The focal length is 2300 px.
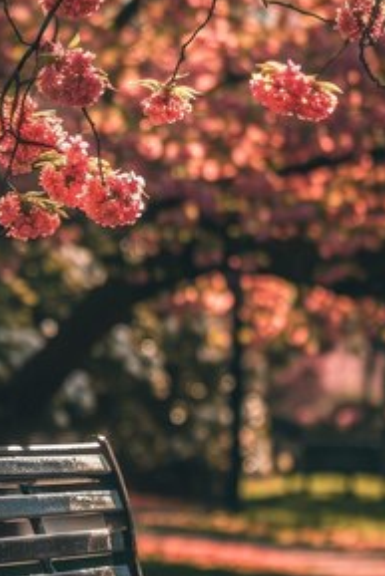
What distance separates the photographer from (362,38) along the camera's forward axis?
7.72 metres

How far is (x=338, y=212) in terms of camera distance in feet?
63.2

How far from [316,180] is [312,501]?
1428cm

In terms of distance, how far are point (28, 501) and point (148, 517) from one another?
21.2 metres

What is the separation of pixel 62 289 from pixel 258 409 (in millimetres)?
9685

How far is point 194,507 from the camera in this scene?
3232cm

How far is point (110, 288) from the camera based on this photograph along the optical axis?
19.0 meters

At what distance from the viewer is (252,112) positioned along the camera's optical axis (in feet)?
62.0

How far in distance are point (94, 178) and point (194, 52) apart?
38.6ft

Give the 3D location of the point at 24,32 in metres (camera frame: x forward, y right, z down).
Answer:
(20.37, -1.48, -2.26)

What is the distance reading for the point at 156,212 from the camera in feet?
62.6

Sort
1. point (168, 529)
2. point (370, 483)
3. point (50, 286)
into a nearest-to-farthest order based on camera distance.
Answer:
point (168, 529)
point (50, 286)
point (370, 483)

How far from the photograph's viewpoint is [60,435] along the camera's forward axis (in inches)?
1257

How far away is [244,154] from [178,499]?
1521cm

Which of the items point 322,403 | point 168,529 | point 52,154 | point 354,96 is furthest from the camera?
point 322,403

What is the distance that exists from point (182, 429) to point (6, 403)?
1524 cm

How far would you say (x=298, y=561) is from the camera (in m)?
20.7

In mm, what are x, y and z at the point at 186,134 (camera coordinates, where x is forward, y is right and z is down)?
(19066, -50, -1272)

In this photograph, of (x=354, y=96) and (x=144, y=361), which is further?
(x=144, y=361)

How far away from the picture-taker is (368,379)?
5068 centimetres

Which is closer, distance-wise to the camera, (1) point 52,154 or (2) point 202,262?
(1) point 52,154

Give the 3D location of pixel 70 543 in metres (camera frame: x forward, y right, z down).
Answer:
(7.95, -0.42, 0.88)

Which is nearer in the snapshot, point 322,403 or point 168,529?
point 168,529
